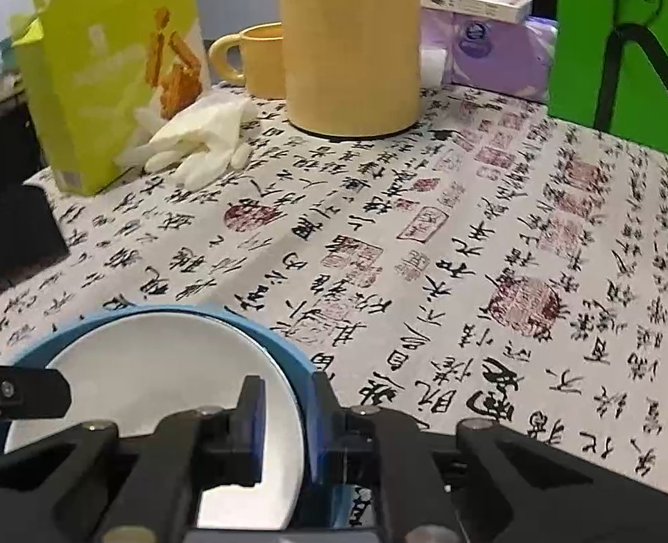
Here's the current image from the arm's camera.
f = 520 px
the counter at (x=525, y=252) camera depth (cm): 36
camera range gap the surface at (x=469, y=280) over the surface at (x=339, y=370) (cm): 6
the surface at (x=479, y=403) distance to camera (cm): 25
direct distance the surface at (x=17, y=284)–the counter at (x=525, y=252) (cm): 38
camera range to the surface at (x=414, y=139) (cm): 50
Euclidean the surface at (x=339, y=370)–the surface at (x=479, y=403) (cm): 8
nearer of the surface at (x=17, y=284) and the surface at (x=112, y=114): surface at (x=17, y=284)
